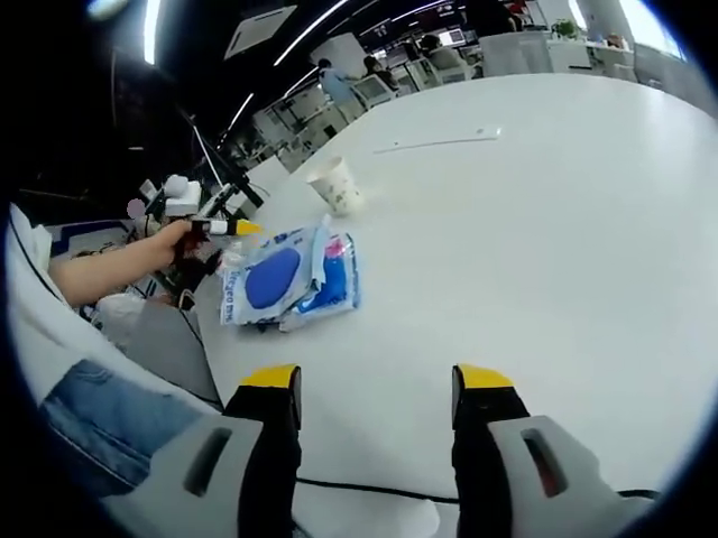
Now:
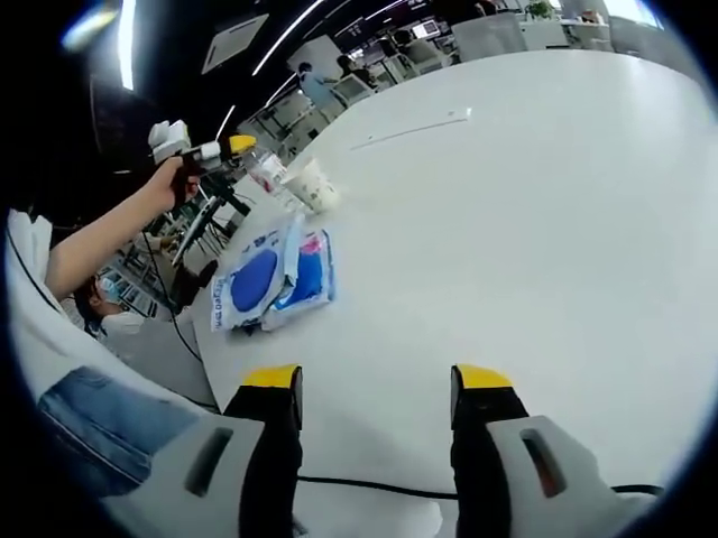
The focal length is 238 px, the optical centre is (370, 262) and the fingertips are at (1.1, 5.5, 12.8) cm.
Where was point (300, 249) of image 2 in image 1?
[325, 252]
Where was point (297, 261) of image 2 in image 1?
[322, 265]
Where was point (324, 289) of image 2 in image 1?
[349, 296]
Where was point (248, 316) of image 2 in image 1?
[264, 314]
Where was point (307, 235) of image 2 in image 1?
[331, 238]
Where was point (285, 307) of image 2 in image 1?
[308, 311]
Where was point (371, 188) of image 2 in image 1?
[399, 197]
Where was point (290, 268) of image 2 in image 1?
[316, 272]
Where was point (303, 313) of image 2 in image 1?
[325, 318]
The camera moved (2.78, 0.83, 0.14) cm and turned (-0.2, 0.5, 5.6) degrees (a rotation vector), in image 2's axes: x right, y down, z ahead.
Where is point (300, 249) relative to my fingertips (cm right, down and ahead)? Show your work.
In image 1: (325, 252)
Lens distortion: too large to triangulate
Depth ≈ 33.1 cm
Right of the camera ≈ -10.1 cm
Down from the camera ≈ -1.9 cm
From the fingertips = (right, down, depth) − fingertips = (-10.1, -1.9, 33.1) − (1.1, 5.5, 12.8) = (-11.2, -7.4, 20.3) cm
Between the fingers? no
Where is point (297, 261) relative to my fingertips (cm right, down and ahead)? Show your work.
In image 1: (322, 265)
Lens distortion: too large to triangulate
Depth ≈ 25.2 cm
Right of the camera ≈ -8.0 cm
Down from the camera ≈ -0.1 cm
From the fingertips = (right, down, depth) − fingertips = (-8.0, -0.1, 25.2) − (1.1, 5.5, 12.8) = (-9.1, -5.6, 12.4) cm
Between the fingers? no
